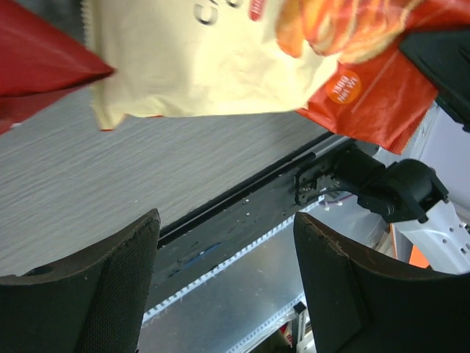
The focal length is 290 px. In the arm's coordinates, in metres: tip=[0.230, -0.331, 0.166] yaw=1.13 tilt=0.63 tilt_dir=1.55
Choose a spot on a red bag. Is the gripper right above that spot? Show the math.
Red bag: pixel (45, 65)
Where the gripper would land: (133, 113)
Gap right in the image ≈ -0.054 m
Gap up in the image ≈ 0.063 m
Image right, in the arm's axes = (cos(yaw), sin(yaw)) = (cos(1.13), sin(1.13)) = (0.427, 0.904)
Image up, in the arm's axes = (-sin(yaw), cos(yaw)) = (-0.904, 0.427)
Move = gap right * image right + gap up * image up = -0.054 * (0.427, 0.904) + 0.063 * (-0.904, 0.427) = (-0.080, -0.022) m
New position = tip + move = (0.230, -0.331) + (-0.080, -0.022) = (0.150, -0.353) m
Distance to move = sqrt((-0.080)^2 + (-0.022)^2) = 0.083 m
Lined up (within 0.02 m)? 0.083 >= 0.02, so no
